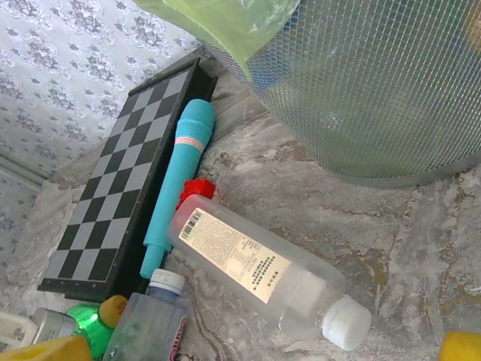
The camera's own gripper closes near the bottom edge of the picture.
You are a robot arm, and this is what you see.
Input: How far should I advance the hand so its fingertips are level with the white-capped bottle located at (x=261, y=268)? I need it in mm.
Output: Roughly 144 millimetres
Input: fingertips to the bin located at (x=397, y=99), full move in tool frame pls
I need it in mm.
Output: Right by 74 millimetres, up by 48 millimetres, forward by 134 millimetres
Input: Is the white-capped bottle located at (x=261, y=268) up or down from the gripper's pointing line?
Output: Down
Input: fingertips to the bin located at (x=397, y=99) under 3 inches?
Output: No
